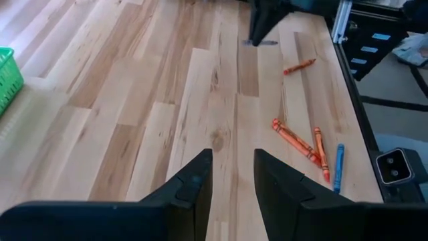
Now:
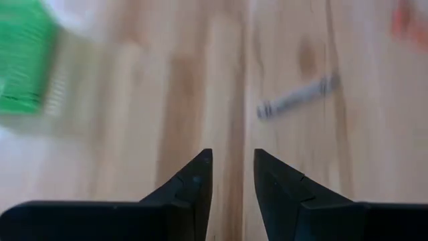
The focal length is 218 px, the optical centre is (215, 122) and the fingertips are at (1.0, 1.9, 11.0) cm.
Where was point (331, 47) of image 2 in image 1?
[234, 138]
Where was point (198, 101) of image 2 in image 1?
[131, 160]
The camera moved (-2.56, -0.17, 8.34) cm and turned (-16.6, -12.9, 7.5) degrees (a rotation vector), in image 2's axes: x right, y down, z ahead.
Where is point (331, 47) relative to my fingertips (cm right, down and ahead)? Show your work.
Same point in image 1: (234, 138)
Lens distortion: small
Without the rotation = (234, 138) rotated by (16.6, 12.9, -7.5) degrees = (284, 67)
Shift in x = 284 - 331 = -47 px
Pixels from centre = 284 - 215 = 69 px
Depth = (focal length * move right - pixels from centre * move ahead) / shift = (218 * (-2.56) - 69 * 8.34) / (-47) = (-558.08 - 575.46) / (-47) = -1133.54 / (-47) = 24.1 cm
Right of the camera: about 13.1 cm
Down from the camera: about -8.3 cm
From the fingertips = (right, down, depth) - fingertips = (13.1, -8.3, 24.1) - (1.0, 1.9, 11.0) = (12.1, -10.2, 13.1) cm
Would the fingertips close on that exact spot? no
